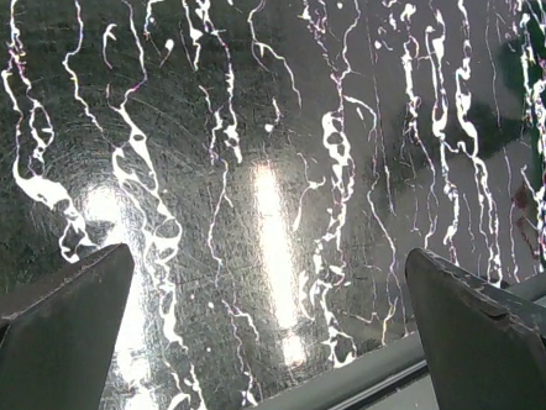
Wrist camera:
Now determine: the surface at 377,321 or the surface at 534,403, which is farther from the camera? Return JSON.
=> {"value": "surface at 377,321"}
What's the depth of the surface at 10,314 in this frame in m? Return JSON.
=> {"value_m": 0.086}
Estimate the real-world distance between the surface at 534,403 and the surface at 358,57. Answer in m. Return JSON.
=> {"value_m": 0.357}
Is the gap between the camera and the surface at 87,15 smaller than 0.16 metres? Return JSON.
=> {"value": false}
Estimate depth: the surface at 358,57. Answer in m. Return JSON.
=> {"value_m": 0.400}
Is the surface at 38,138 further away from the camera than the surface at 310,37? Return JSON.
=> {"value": false}
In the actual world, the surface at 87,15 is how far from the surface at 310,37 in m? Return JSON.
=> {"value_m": 0.167}
